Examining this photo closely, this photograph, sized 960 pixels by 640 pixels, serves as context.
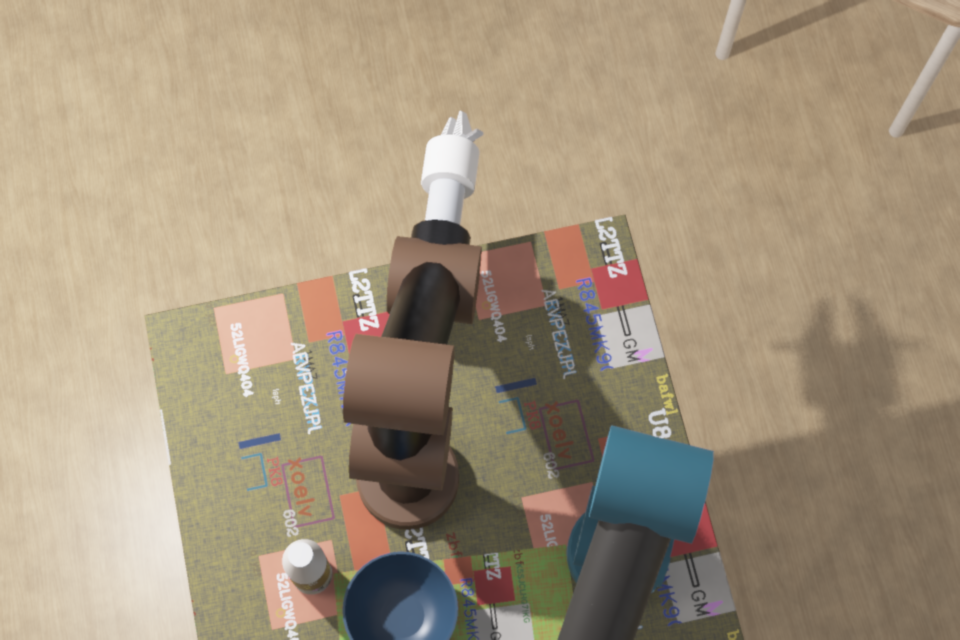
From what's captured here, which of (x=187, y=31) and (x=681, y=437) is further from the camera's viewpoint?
(x=187, y=31)

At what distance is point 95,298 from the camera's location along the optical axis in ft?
9.681

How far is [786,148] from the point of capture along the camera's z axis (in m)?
3.057

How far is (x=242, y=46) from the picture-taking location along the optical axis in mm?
3130

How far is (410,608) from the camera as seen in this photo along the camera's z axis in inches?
78.70

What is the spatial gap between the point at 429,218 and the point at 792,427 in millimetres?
1100

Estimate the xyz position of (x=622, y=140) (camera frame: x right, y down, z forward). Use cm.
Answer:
(28.4, -35.7, 306.2)

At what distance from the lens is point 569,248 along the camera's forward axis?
2.170 m

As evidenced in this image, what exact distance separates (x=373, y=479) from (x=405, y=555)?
6.42 inches

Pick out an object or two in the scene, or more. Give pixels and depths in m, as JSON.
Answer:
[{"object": "bottle", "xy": [307, 566], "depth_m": 1.894}]

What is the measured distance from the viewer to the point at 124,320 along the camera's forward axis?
2.936 metres

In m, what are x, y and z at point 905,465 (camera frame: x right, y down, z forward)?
(0.787, 0.269, 2.846)

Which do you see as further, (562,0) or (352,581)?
(562,0)

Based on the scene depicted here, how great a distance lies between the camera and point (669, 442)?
161.4 centimetres

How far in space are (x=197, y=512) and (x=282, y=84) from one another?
50.61 inches

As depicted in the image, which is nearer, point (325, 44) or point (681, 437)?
point (681, 437)

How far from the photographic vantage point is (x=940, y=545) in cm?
279.7

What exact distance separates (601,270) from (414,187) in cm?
93.9
